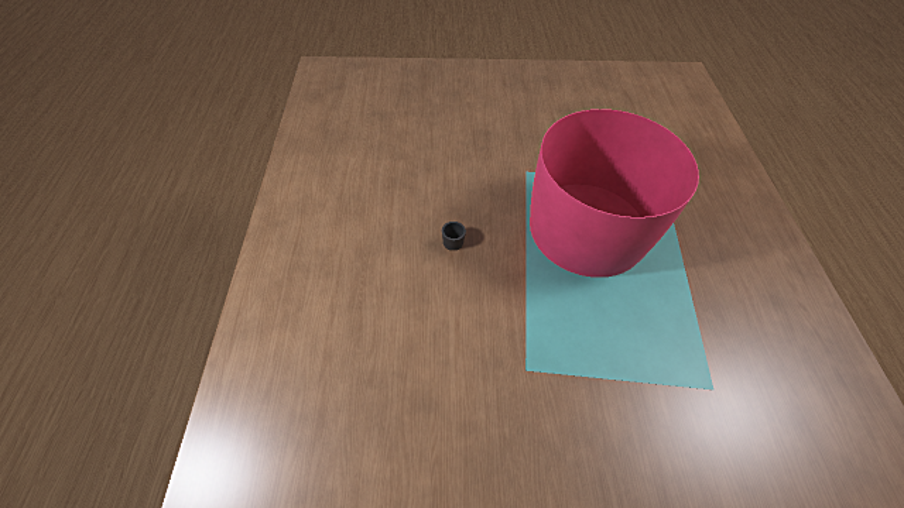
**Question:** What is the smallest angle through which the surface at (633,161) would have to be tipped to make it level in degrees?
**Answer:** 86 deg

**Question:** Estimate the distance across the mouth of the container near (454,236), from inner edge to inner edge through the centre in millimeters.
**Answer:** 32 millimeters

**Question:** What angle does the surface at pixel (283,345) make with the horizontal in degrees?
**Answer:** 0 deg

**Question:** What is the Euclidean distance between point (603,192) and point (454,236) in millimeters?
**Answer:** 292 millimeters

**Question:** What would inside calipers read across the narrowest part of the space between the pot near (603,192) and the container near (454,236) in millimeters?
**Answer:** 110 millimeters

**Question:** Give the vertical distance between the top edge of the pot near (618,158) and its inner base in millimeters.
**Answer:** 157 millimeters

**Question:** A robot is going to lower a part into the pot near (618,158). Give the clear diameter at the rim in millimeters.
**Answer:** 220 millimeters

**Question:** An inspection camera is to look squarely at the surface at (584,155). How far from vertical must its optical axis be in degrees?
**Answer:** 86 deg

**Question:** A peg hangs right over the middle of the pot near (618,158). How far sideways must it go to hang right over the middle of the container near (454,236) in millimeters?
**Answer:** 235 millimeters

